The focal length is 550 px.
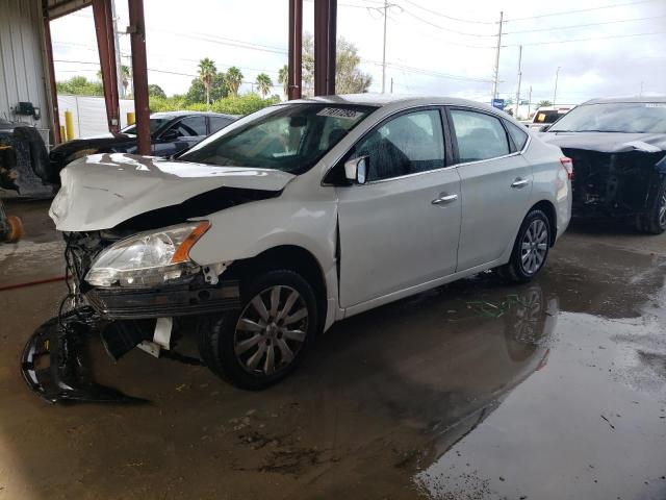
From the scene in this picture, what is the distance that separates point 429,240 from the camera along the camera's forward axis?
378 centimetres

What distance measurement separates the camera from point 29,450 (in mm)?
2559

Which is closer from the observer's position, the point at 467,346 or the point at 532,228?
the point at 467,346

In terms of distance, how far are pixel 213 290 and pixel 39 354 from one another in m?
1.48

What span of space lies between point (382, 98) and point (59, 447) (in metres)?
2.92

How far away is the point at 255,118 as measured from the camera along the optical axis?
421 centimetres

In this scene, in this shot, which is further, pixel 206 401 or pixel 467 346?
pixel 467 346

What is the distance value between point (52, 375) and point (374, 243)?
6.54 feet

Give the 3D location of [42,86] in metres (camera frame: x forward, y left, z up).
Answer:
(14.95, 7.89, 4.42)

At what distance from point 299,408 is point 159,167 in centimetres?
164

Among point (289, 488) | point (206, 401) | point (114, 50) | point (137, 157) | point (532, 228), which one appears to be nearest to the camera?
point (289, 488)

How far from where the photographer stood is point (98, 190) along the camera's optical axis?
116 inches

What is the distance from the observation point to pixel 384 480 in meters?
2.40

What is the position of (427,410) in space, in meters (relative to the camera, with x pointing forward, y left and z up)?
(2.95, -0.50, -0.86)

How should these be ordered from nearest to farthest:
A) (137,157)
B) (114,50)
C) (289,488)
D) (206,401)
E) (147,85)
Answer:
(289,488)
(206,401)
(137,157)
(147,85)
(114,50)

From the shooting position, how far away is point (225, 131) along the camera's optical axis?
4.22 metres

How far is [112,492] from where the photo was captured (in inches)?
90.2

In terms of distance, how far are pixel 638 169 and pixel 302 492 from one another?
20.8ft

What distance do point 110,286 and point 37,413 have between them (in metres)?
0.83

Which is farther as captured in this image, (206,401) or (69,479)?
(206,401)

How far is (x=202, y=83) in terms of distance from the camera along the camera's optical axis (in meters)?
53.8

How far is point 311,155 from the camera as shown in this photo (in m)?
3.39

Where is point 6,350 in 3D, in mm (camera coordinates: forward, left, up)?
(3584, 2121, -653)
